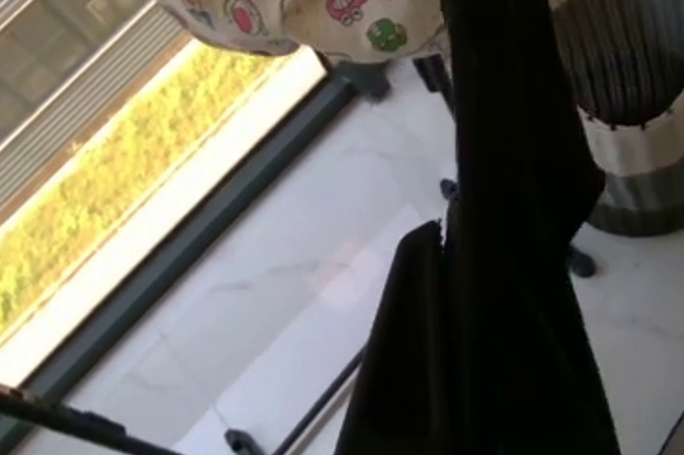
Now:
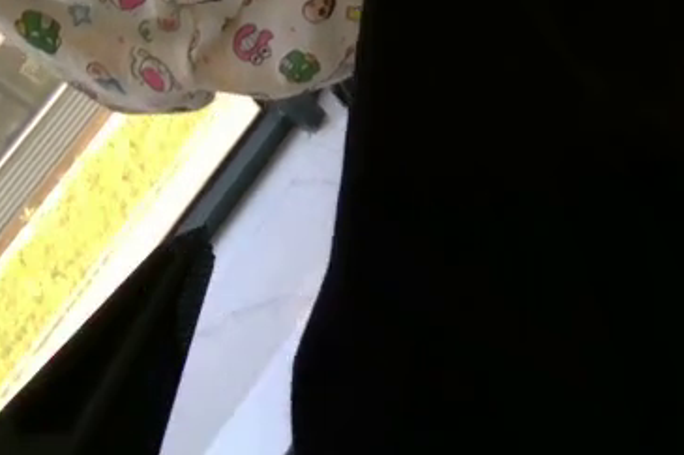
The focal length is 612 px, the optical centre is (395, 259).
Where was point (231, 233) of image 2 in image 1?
[277, 195]
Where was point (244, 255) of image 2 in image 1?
[288, 217]
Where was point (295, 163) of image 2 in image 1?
[350, 134]
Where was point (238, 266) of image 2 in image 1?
[282, 227]
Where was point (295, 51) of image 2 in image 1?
[385, 19]
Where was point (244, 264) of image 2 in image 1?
[287, 225]
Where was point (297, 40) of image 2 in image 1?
[390, 8]
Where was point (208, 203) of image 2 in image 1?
[257, 165]
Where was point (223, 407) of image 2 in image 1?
[249, 361]
